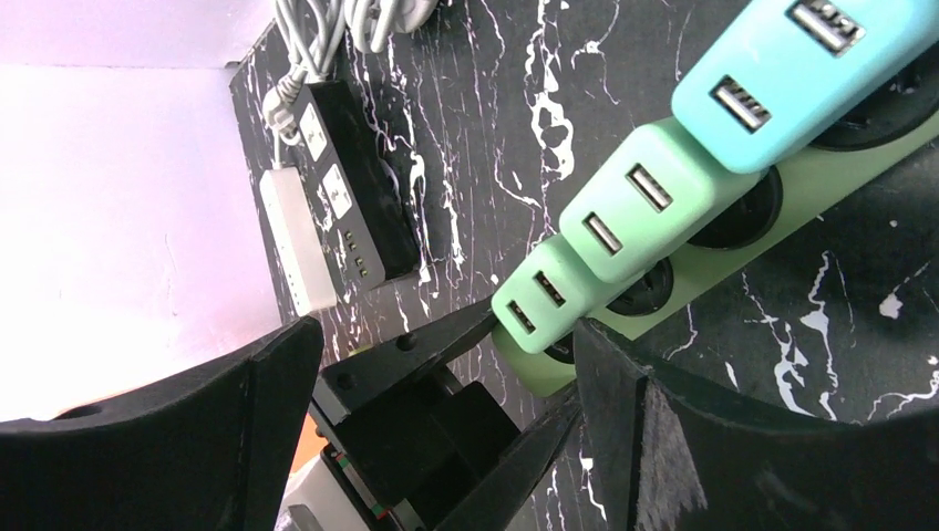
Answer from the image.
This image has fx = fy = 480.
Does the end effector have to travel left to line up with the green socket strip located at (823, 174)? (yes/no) No.
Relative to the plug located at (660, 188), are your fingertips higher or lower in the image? Lower.
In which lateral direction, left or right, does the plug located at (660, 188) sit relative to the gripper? right
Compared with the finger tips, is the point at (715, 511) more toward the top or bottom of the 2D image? Bottom.
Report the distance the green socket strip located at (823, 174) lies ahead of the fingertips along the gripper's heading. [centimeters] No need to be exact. 3
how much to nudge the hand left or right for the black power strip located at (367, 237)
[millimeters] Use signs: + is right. -64
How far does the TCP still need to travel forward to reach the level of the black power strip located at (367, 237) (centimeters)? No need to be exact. 16
